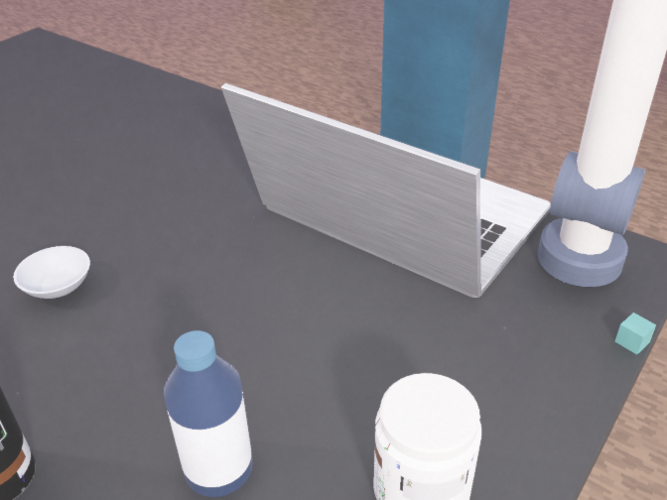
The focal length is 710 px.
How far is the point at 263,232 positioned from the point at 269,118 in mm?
175

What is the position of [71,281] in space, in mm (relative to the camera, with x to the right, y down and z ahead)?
(-305, 36, 832)

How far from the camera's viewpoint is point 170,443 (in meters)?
0.658

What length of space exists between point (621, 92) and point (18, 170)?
811 millimetres

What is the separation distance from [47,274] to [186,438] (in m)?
0.372

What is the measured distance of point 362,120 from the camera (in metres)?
2.379

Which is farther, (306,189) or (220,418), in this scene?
(306,189)

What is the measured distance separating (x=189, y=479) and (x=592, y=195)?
49.4cm

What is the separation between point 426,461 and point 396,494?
2.08 inches

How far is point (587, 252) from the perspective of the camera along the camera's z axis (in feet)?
2.639

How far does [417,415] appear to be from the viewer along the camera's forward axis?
1.785 ft

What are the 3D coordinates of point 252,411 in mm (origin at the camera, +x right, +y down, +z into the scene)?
(-78, 155, 685)

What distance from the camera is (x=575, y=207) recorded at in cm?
76.8

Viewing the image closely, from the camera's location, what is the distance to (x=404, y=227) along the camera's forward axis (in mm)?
780

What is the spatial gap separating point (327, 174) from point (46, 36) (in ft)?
2.961

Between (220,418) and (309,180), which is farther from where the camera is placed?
(309,180)

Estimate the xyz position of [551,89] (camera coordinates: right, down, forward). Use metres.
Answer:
(0.779, -0.573, 2.533)

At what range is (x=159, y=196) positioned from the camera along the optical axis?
0.971m

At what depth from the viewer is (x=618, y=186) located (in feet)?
2.439

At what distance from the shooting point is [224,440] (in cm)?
57.3
